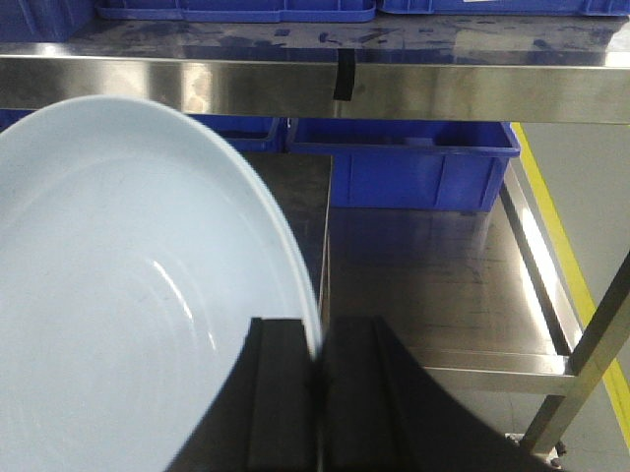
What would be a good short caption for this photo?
Round white dish in a gripper
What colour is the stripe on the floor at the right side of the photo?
The stripe on the floor is yellow.
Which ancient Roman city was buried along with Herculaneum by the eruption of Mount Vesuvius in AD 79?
Pompeii was buried by the eruption of Mount Vesuvius in AD 79.
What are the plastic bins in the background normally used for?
They are normally used for storing and carrying items.
Check whether the rail at x=296, y=83 lies at a greater depth than pixel x=485, y=286. Return JSON.
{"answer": false}
I'm wondering how far the rail at x=296, y=83 is from the slanted steel post at x=591, y=365. (Unit: mm) Return JSON.
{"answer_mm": 625}
